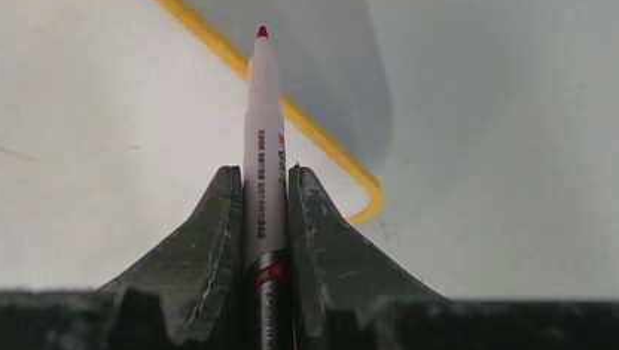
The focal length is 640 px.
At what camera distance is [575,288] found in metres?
0.297

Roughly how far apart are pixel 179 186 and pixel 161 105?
0.052 m

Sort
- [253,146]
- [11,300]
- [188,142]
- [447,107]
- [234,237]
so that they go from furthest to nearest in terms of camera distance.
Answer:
[447,107]
[188,142]
[253,146]
[234,237]
[11,300]

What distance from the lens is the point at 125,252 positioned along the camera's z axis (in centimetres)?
33.2

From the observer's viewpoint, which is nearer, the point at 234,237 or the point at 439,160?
the point at 234,237

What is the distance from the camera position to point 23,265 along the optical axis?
0.345 m

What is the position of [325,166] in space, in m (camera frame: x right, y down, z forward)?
(0.006, -0.005, 0.287)

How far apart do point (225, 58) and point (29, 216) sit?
145mm

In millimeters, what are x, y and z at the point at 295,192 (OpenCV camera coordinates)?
(-3, 3, 122)

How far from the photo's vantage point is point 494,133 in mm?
301

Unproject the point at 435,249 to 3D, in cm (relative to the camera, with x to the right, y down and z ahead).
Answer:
(6.1, 3.5, 32.2)

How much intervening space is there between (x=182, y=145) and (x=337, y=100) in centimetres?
9.6

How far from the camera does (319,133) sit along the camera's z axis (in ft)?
0.907

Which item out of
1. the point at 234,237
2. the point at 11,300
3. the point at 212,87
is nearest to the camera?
the point at 11,300

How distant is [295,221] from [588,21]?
0.219 m

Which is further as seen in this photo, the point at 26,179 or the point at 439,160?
the point at 439,160

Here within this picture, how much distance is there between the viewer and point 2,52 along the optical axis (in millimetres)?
231

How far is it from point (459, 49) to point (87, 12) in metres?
0.171

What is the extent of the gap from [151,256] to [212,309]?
0.075ft

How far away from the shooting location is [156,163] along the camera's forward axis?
279mm

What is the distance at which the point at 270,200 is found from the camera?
0.395 ft

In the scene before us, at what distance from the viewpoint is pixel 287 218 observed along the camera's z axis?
11.9cm

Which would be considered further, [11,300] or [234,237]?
[234,237]
